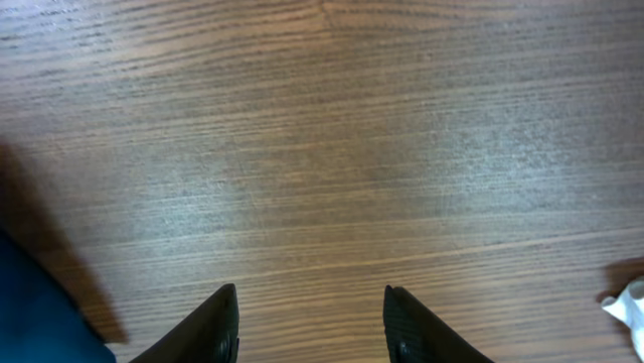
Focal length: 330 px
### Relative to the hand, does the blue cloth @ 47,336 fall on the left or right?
left

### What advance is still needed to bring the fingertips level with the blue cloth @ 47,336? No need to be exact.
5 centimetres

